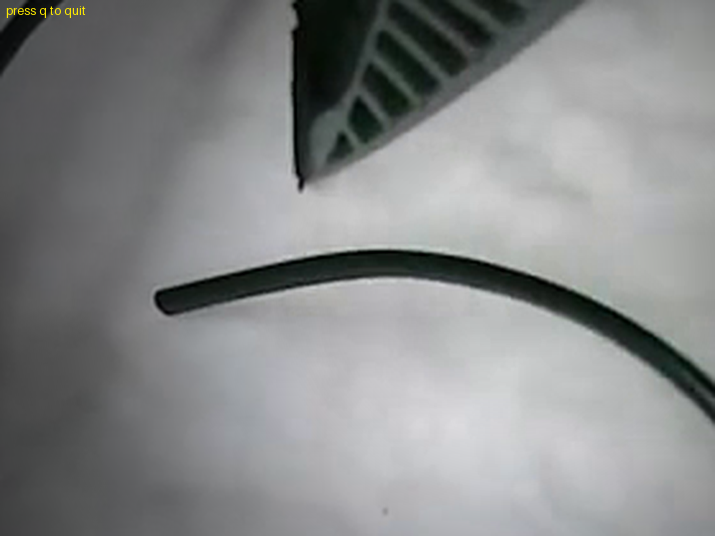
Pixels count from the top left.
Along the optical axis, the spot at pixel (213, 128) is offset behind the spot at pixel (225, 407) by 3 cm.
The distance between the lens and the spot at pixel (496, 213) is 19 cm.
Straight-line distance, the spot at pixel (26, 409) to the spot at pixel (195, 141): 6 cm.
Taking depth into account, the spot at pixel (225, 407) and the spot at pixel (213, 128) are 5 cm apart.
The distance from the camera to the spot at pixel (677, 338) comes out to 17 cm.
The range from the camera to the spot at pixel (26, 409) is 16 cm.
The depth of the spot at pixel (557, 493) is 16 cm.
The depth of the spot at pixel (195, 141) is 19 cm.
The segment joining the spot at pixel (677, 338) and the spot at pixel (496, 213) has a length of 3 cm.
